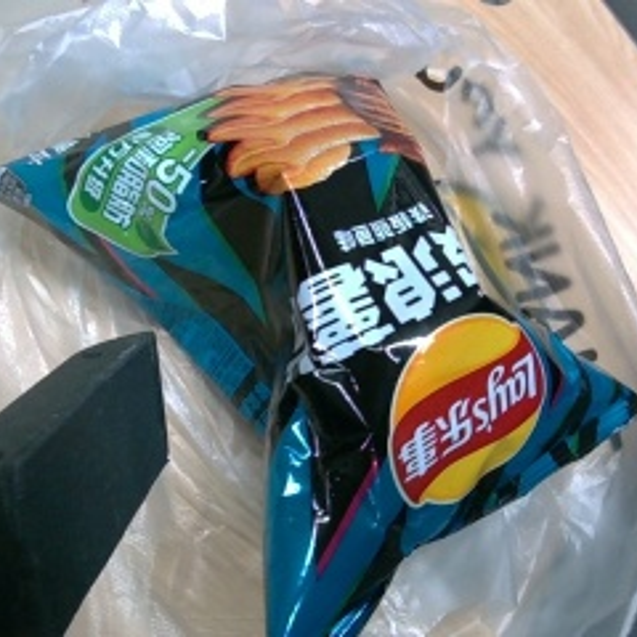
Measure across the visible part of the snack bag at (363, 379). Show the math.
True size ≈ 16.1 cm
Edge pixels: (183, 107), (461, 528)
Size in the image = √((461 − 183)² + (528 − 107)²) = 505 px
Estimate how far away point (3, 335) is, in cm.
18.7
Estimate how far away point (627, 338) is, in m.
0.233
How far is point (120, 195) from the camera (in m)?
0.175
